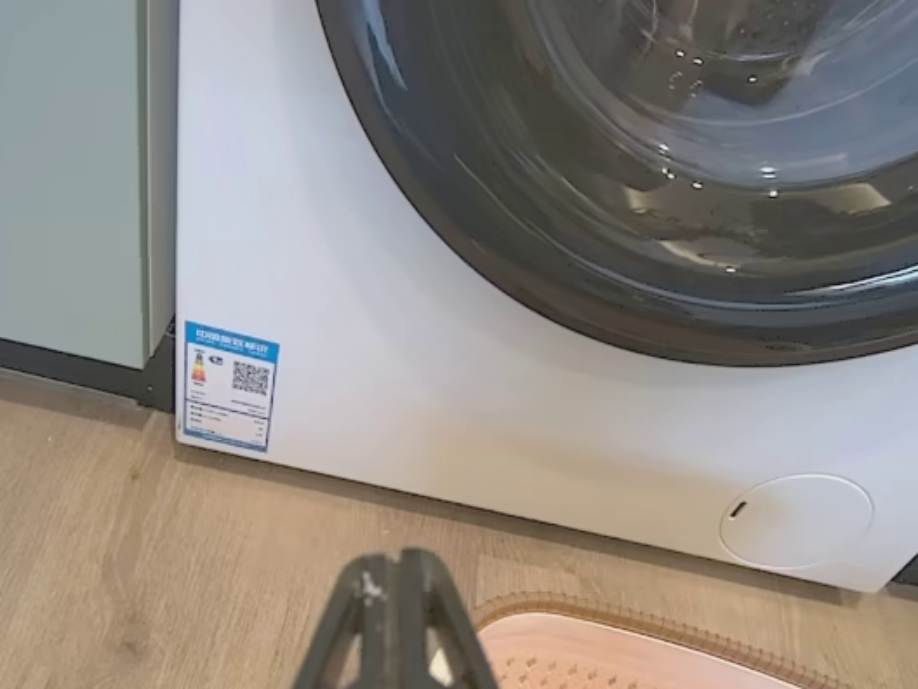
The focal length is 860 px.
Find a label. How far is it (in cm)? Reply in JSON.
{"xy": [232, 366], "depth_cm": 61.1}
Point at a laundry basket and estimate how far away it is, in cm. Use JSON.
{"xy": [625, 674], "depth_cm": 50.1}
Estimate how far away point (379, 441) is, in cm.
64.8
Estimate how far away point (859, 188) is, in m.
0.458
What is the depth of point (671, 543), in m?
0.695
